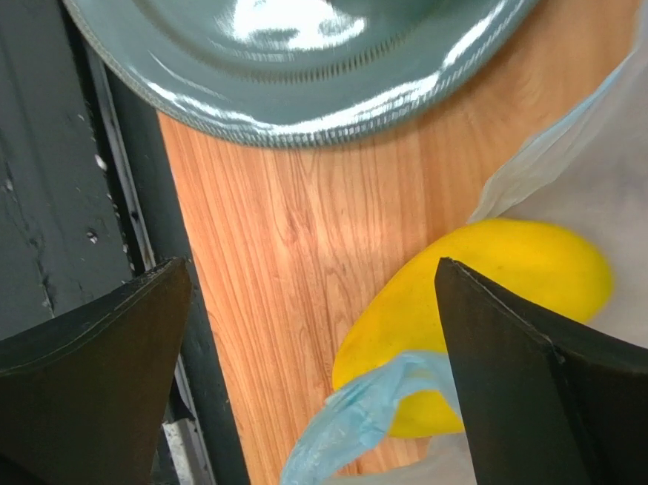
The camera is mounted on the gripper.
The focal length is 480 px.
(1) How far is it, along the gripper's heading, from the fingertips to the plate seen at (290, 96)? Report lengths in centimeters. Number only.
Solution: 8.3
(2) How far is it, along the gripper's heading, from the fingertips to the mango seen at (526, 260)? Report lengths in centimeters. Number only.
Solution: 1.4
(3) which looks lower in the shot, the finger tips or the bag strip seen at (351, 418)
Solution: the bag strip seen at (351, 418)
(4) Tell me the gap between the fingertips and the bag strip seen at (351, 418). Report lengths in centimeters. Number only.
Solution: 8.1
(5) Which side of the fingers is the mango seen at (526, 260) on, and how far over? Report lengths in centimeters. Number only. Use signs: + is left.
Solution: -7.7
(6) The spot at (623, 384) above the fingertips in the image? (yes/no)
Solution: no
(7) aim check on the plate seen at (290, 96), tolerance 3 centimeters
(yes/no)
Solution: yes
